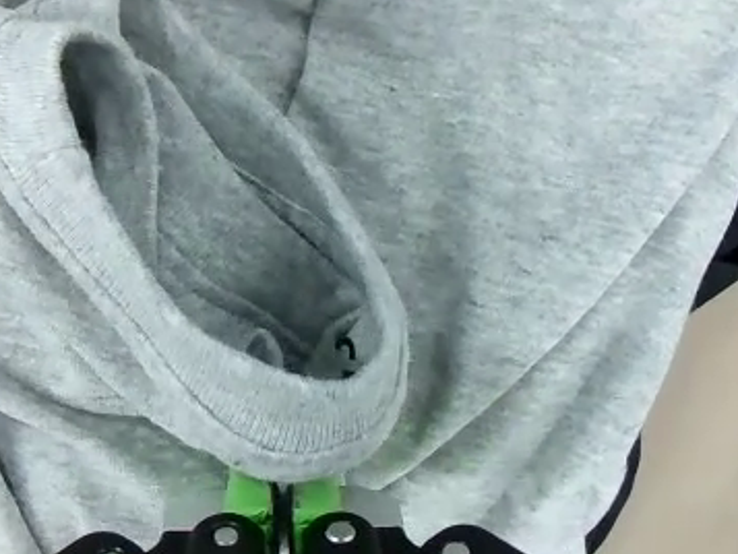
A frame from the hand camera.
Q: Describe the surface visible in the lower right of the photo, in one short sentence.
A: It is a plain beige surface.
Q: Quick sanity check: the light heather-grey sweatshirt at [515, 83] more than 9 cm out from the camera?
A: yes
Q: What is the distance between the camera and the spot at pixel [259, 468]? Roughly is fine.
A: The depth is 12 cm.
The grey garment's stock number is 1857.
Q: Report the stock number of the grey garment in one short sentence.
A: The grey garment's stock number is 1857.
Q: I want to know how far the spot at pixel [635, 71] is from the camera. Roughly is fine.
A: The spot at pixel [635, 71] sits about 14 cm away.
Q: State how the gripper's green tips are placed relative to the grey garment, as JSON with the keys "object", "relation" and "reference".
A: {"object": "green gripper tips", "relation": "next to", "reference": "grey garment"}
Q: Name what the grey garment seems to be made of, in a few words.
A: soft knitted fabric, perhaps cotton
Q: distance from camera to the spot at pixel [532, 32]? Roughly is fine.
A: Estimated at 14 cm.
